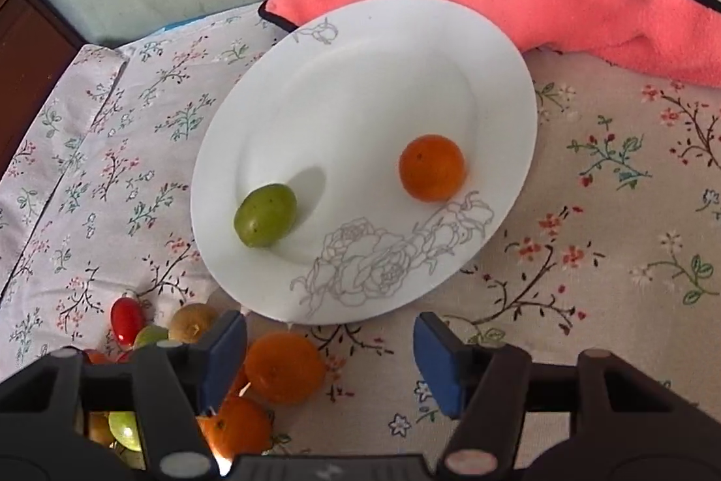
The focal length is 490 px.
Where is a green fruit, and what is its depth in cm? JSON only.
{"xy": [267, 215], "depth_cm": 24.0}
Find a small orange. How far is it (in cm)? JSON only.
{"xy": [285, 368], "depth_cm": 19.4}
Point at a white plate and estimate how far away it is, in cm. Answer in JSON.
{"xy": [321, 117], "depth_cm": 28.3}
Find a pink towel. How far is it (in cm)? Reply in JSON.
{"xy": [575, 0], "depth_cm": 20.7}
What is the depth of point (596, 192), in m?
0.198
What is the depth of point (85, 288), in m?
0.314
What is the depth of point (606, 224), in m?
0.189
